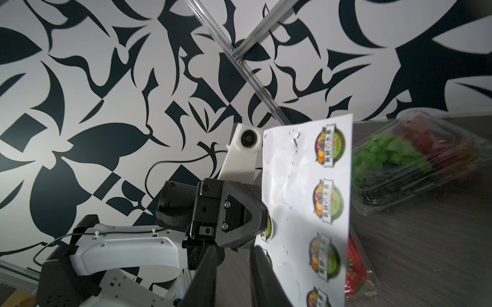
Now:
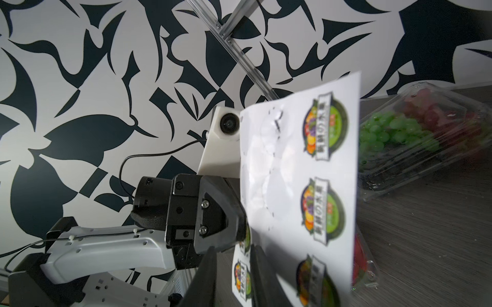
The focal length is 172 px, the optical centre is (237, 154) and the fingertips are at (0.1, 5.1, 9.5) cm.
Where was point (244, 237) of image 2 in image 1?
[265, 227]
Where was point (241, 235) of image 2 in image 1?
[264, 225]
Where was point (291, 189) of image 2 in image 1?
[305, 188]
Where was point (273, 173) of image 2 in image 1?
[291, 177]
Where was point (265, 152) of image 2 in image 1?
[285, 162]
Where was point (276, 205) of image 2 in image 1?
[293, 200]
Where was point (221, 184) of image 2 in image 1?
[242, 187]
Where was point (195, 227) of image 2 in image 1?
[217, 224]
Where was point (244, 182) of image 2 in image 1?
[266, 184]
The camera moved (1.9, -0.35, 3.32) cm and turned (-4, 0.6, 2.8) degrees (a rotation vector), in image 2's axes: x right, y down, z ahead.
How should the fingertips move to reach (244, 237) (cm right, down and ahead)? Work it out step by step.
In image 1: (265, 227)
Lens distortion: small
Without the rotation = (265, 227) rotated by (4, -0.6, -2.8) degrees = (266, 212)
Parallax in y = 212 - 237 = -25 px
Pixels from centre = 212 - 154 = 58 px
Depth = (focal length * move down - pixels from centre * move ahead) / parallax = (172 * (-0.35) - 58 * 3.32) / (-25) = (-60.2 - 192.56) / (-25) = -252.76 / (-25) = 10.1 cm
Right of the camera ~ 0.4 cm
Down from the camera ~ 4.5 cm
From the fingertips = (right, down, depth) - fingertips = (0.4, 4.5, 10.1) - (0.1, 5.1, 9.5) = (0.3, -0.6, 0.6) cm
Between the fingers? maybe
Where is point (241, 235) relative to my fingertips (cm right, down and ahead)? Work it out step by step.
In image 1: (264, 225)
Lens distortion: small
Without the rotation = (264, 225) rotated by (4, -0.6, -2.8) degrees = (265, 210)
Parallax in y = 210 - 235 = -25 px
Pixels from centre = 210 - 154 = 56 px
Depth = (focal length * move down - pixels from centre * move ahead) / parallax = (172 * (-0.35) - 56 * 3.32) / (-25) = (-60.2 - 185.92) / (-25) = -246.12 / (-25) = 9.8 cm
Right of the camera ~ 0.3 cm
Down from the camera ~ 4.3 cm
From the fingertips = (right, down, depth) - fingertips = (0.3, 4.3, 9.8) - (0.1, 5.1, 9.5) = (0.2, -0.8, 0.3) cm
Between the fingers? maybe
